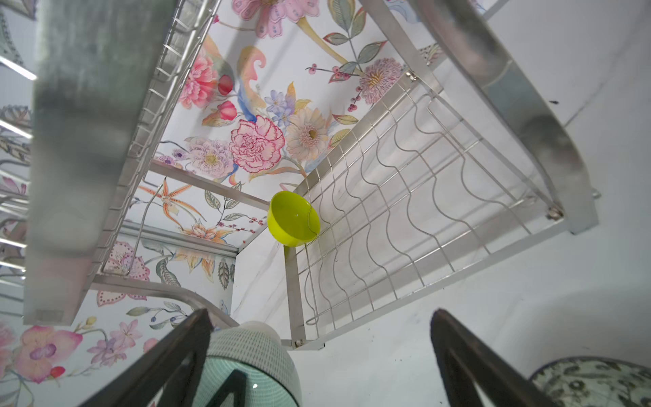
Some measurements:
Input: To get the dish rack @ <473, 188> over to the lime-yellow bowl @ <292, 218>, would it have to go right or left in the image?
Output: left
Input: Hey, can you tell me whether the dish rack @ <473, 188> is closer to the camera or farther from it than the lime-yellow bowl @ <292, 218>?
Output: closer
